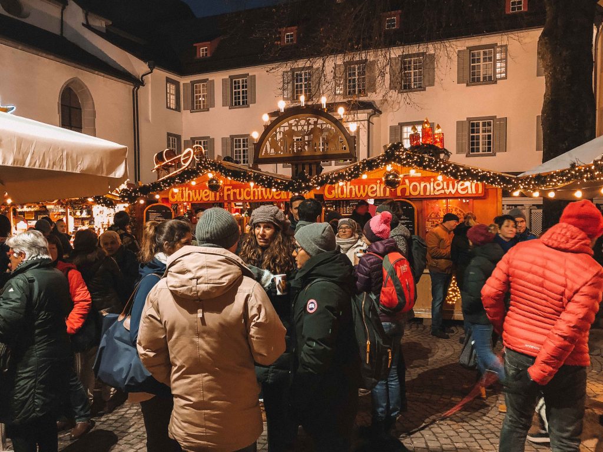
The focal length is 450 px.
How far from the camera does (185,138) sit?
28.1 m

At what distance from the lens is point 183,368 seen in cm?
225

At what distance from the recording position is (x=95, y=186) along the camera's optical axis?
4.13 metres

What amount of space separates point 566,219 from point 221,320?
2.21 meters

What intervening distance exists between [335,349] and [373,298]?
4.60 ft

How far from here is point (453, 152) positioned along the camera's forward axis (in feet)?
73.9

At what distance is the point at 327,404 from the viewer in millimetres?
2650

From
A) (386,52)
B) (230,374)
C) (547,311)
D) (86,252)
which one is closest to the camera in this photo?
(230,374)

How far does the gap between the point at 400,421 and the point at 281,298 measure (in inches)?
80.6

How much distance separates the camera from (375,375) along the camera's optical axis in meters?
2.93

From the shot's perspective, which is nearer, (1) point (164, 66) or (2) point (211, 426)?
(2) point (211, 426)

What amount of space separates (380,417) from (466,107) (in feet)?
69.4

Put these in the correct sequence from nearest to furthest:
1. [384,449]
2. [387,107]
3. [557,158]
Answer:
[384,449] → [557,158] → [387,107]

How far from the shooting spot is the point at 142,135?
2498 centimetres

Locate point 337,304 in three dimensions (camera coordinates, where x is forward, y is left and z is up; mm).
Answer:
(2543, -199, -440)

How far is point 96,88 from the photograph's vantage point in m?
22.2

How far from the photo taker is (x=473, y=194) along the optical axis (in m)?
8.96

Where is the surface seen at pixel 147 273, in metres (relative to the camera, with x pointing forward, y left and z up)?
(2.76, 0.94, -0.29)

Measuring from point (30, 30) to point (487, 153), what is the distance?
21701 millimetres

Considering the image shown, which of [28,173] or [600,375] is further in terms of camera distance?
[600,375]

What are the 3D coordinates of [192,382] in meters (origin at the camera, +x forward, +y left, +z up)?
(2.25, 0.54, -0.77)

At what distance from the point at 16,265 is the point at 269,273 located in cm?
180

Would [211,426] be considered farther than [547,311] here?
No
